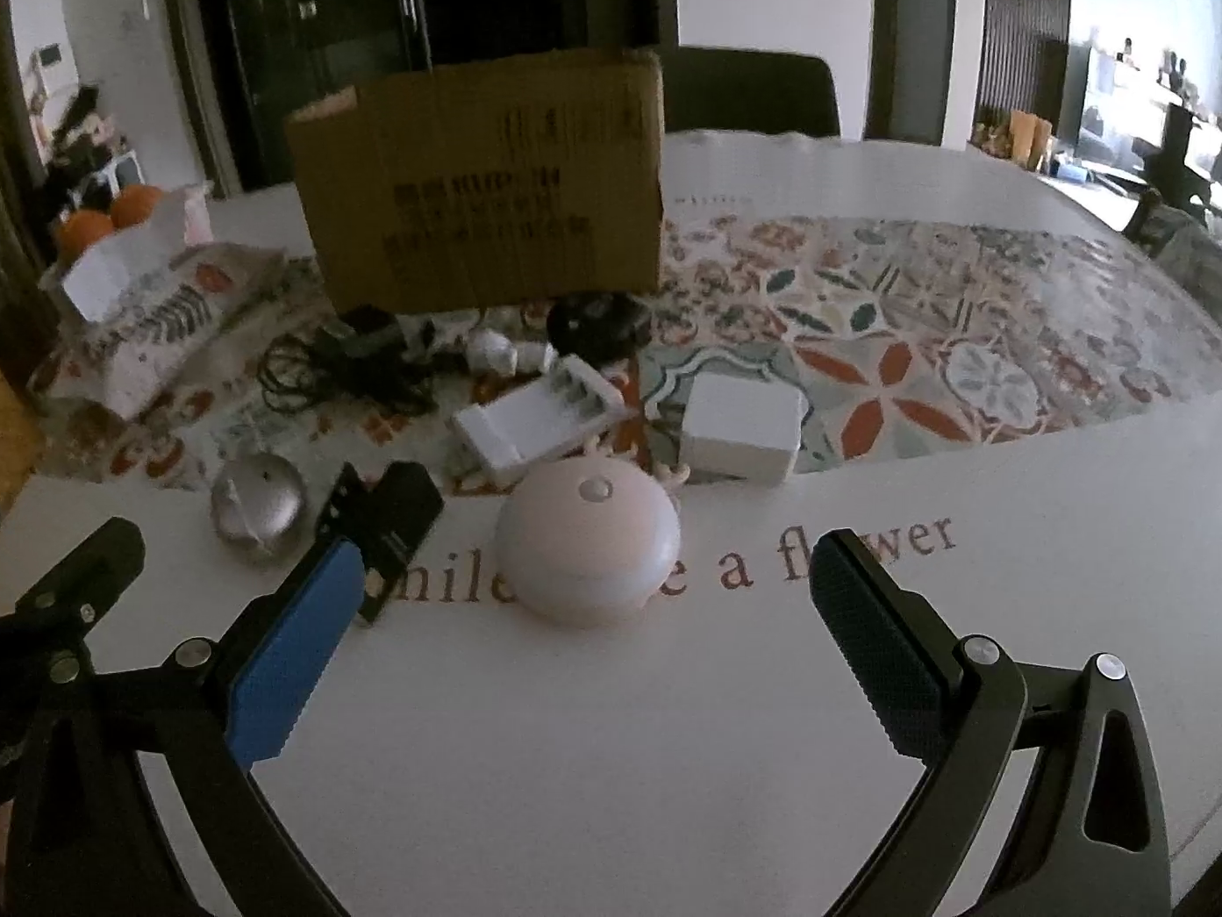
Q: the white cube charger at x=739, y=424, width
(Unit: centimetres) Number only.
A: 5.3
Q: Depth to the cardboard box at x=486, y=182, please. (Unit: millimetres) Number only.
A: 299
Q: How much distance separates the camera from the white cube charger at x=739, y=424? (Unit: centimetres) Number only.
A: 23.3
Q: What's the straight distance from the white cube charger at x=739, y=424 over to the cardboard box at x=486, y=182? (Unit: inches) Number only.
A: 7.8
